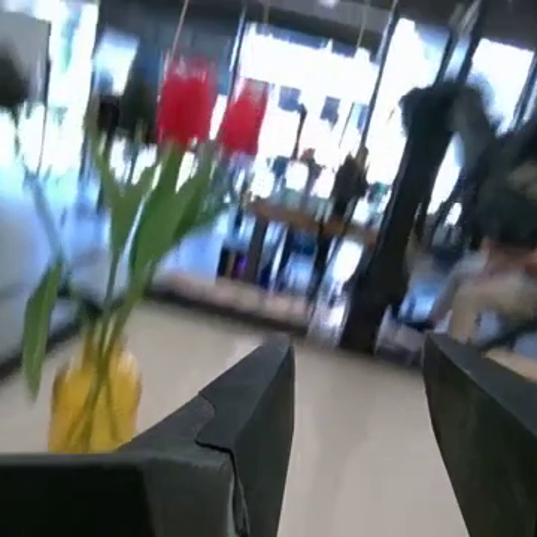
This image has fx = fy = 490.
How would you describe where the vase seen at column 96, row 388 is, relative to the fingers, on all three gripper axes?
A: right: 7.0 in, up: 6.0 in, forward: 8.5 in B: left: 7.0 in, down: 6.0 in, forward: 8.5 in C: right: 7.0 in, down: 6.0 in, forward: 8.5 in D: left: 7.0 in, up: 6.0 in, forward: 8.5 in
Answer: B
